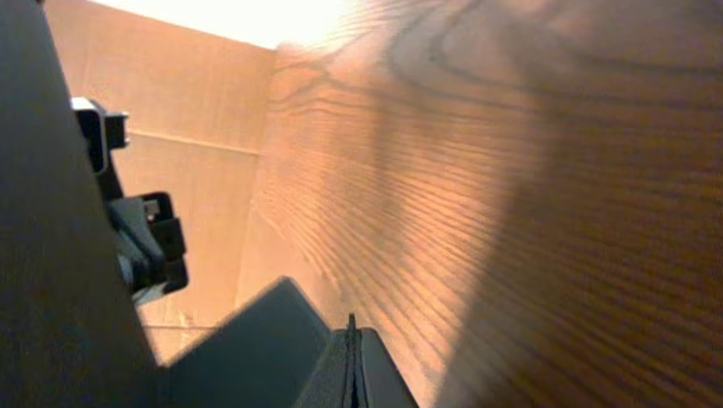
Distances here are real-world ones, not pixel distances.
how far away is pixel <665, 393> from pixel <156, 173>
Reply in plain English.
Measured point to point, pixel <156, 173> and pixel <665, 393> are 87 cm apart.
How far off is pixel <374, 205> from whoever took this picture? Reply in plain English.
Along the camera's viewing axis, pixel <374, 205> is 44 cm out.
What's the z-distance of pixel <413, 212> from the camera? Reply in plain English.
The distance from the camera to pixel <413, 212> is 38 cm.
How far does the camera sit from pixel <111, 123>? Reply in plain English.
Seen from the camera, pixel <111, 123> lies at a depth of 27 cm.
depth from camera for pixel <388, 17>
Reply in plain English.
The distance from the camera to pixel <388, 17> is 46 cm.
Does pixel <156, 173> sit beyond the 40 cm mark from the camera? Return a boolean.
true
Give me the difference in range between pixel <193, 309> and pixel <665, 393>, the first being farther. Reply in plain English.
In this image, pixel <193, 309> is behind pixel <665, 393> by roughly 76 cm.
